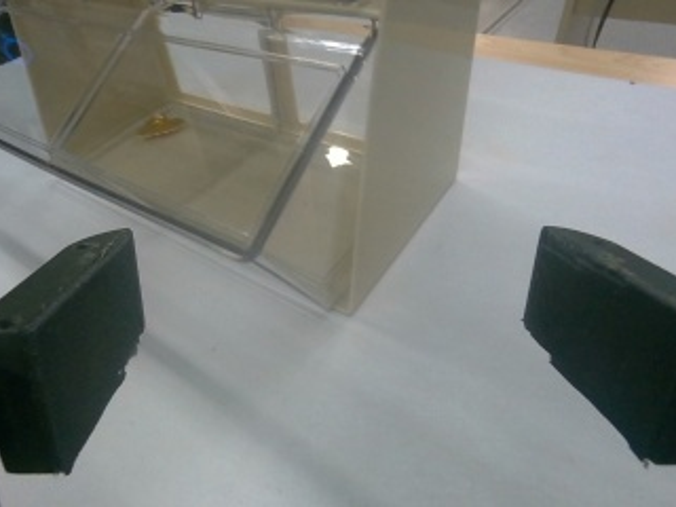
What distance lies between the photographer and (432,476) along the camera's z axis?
0.170 meters

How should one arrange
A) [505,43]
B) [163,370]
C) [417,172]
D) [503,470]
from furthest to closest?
1. [505,43]
2. [417,172]
3. [163,370]
4. [503,470]

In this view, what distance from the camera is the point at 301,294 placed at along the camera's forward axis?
0.772 ft

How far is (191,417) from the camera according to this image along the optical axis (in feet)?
0.624

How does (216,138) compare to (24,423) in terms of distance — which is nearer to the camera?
(24,423)

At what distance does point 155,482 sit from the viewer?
0.172 meters

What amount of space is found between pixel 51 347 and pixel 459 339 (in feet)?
0.587

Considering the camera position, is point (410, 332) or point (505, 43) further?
point (505, 43)

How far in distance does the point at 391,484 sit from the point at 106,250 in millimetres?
136

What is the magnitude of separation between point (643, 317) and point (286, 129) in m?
0.296

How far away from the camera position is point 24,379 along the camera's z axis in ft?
0.196

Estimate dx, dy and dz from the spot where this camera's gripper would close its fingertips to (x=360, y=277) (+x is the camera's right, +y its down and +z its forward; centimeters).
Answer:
(1.0, 0.5, 10.4)

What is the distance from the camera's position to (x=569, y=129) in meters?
0.327

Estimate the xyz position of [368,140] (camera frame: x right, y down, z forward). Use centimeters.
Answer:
(1.1, -4.3, 17.7)

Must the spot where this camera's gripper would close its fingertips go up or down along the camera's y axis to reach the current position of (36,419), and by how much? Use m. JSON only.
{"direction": "down", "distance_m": 0.017}

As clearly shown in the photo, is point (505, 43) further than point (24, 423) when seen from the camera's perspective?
Yes

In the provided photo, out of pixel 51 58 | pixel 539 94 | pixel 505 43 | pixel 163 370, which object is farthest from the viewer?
pixel 505 43

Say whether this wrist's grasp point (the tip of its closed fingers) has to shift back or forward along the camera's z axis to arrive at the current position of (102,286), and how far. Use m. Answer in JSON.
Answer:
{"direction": "back", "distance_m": 0.036}

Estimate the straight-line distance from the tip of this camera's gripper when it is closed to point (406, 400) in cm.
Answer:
10.0

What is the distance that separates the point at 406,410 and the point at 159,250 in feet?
0.549

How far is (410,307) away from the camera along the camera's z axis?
0.226 m

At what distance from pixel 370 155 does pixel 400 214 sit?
0.056m

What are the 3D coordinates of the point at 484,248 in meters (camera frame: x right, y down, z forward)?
(0.077, -0.003, 0.251)

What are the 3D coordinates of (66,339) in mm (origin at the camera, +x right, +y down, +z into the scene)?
(-41, 13, 67)

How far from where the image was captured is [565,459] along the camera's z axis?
6.80 inches

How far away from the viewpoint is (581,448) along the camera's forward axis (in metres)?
0.175

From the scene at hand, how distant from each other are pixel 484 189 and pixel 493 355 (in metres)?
0.119
